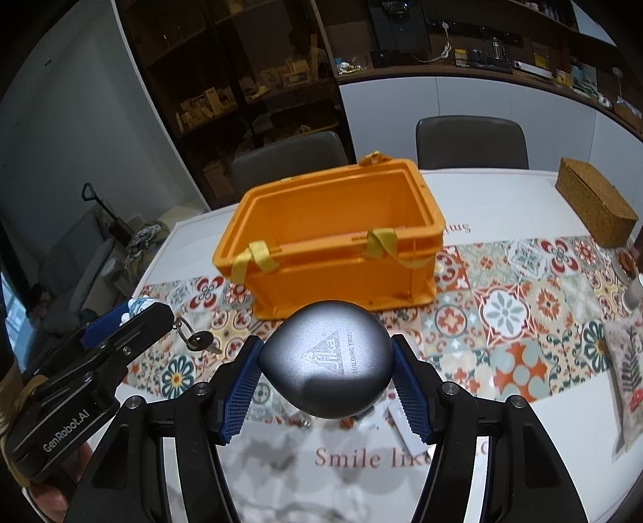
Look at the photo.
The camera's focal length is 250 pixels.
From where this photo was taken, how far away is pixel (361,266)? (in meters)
approximately 0.293 meters
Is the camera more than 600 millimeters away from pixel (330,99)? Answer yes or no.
yes
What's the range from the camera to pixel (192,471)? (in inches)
approximately 1.6 inches
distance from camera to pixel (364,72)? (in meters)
approximately 0.745 meters
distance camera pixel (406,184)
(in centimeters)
approximately 35.4 centimeters
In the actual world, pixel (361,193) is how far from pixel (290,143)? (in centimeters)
approximately 40.9 centimeters
